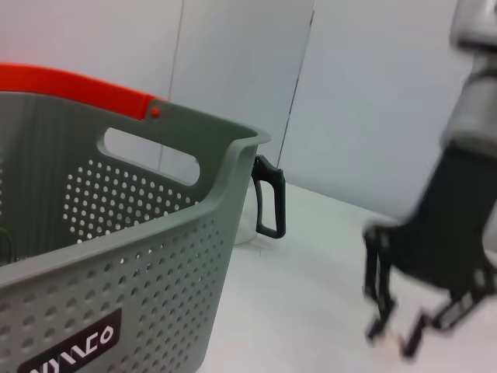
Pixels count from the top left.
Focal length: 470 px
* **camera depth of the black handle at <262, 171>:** 23.3 inches.
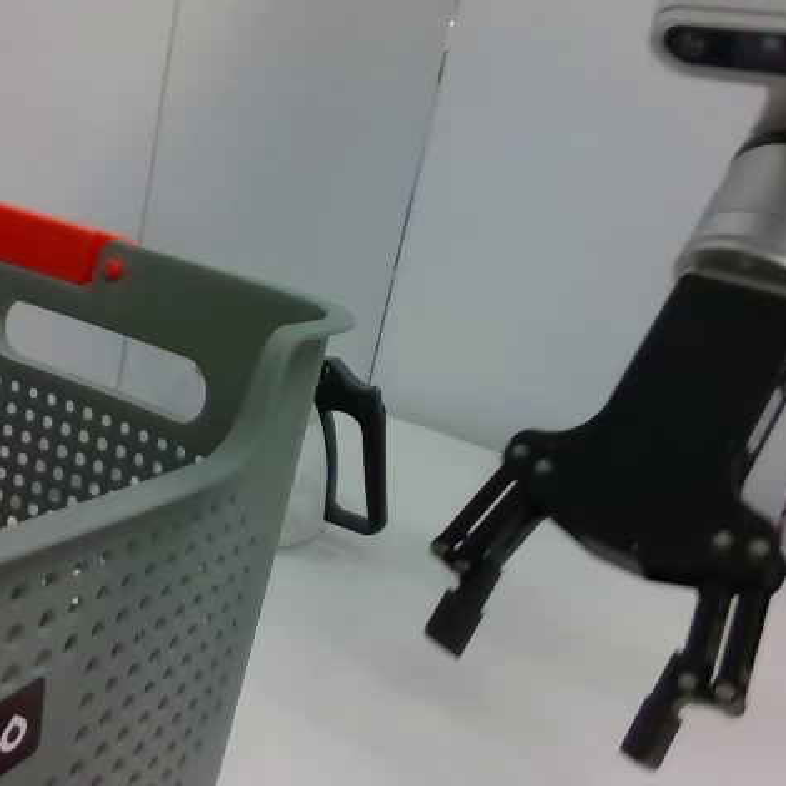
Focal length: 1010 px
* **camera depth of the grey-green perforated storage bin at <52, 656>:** 9.6 inches.
